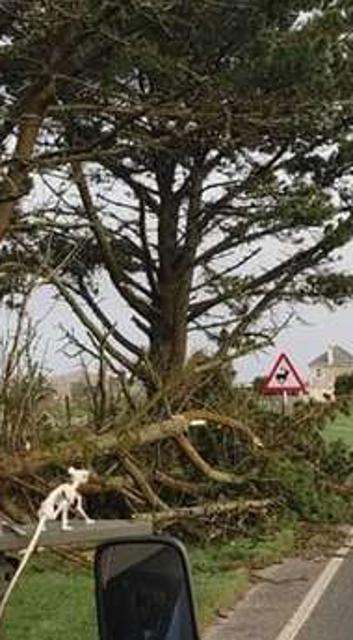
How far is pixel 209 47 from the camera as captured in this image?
59.5ft

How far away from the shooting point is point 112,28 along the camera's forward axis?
1216cm

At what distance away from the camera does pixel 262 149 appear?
20.6 meters

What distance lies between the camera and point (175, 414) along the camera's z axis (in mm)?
16934

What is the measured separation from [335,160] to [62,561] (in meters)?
11.6

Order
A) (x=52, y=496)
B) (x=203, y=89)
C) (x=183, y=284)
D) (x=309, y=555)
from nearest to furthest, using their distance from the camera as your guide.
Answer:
1. (x=52, y=496)
2. (x=203, y=89)
3. (x=309, y=555)
4. (x=183, y=284)

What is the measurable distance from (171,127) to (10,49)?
8.64ft

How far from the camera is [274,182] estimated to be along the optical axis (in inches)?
918

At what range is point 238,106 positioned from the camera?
13.6 m

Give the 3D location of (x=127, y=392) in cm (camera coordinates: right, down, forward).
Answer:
(-59, 86, 1602)

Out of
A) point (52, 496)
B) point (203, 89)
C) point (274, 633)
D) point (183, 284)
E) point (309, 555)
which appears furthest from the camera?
point (183, 284)

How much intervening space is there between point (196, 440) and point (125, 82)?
5.07m

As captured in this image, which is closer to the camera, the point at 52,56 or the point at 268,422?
the point at 52,56

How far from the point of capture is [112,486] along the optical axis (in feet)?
48.9

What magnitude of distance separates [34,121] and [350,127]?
11.7m

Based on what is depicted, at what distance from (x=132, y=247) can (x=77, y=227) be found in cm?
823

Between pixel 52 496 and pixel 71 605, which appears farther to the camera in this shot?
pixel 71 605

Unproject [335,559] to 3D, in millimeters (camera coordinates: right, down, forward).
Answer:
(1900, 2863, 16223)

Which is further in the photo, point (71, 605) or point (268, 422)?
point (268, 422)

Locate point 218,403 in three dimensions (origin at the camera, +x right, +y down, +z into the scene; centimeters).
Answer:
(57, 113, 1824)

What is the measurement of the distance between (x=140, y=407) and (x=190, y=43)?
16.5 feet

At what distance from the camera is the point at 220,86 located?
47.2 feet

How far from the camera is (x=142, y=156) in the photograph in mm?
21943
